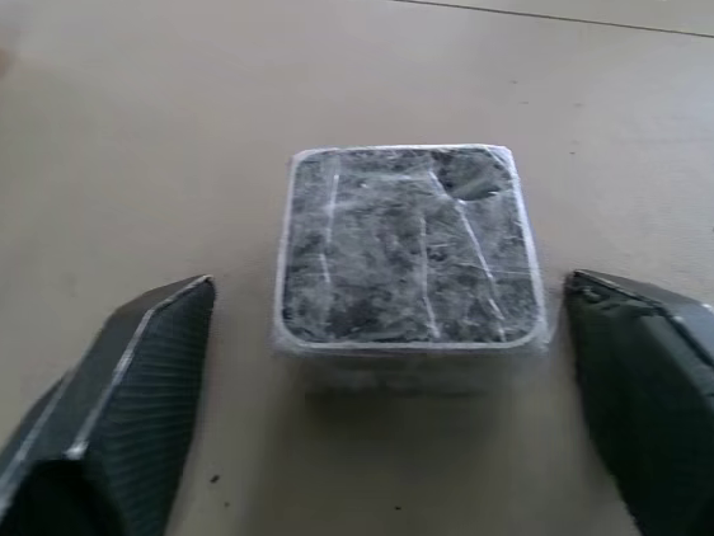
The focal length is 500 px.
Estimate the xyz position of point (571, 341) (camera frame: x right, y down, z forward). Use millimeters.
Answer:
(40, 14, 95)

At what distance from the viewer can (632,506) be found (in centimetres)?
7.7

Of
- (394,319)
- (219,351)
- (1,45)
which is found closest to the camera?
(394,319)

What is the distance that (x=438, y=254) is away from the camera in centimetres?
8.2

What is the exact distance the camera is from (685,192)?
114 mm

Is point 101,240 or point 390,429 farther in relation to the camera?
point 101,240

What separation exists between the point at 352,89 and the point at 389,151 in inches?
1.99

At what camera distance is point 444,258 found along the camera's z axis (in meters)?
0.082

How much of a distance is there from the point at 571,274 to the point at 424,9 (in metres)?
0.104

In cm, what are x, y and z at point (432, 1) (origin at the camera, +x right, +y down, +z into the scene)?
(2.5, -8.7, 16.1)

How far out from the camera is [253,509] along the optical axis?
0.082 meters

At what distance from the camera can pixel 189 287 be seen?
89 millimetres

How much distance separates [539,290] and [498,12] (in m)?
0.116

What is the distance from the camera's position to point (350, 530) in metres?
0.081

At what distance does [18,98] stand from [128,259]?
77 mm

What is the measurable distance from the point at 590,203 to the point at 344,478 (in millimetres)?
79

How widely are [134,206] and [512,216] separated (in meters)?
0.086

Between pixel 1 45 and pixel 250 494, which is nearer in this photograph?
pixel 250 494

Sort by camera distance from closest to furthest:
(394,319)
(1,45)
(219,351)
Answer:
(394,319) → (219,351) → (1,45)

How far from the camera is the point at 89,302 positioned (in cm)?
10.4

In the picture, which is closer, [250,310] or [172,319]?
[172,319]

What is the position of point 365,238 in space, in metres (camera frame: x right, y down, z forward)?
(0.001, -0.005, 0.085)

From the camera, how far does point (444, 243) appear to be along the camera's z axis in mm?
84
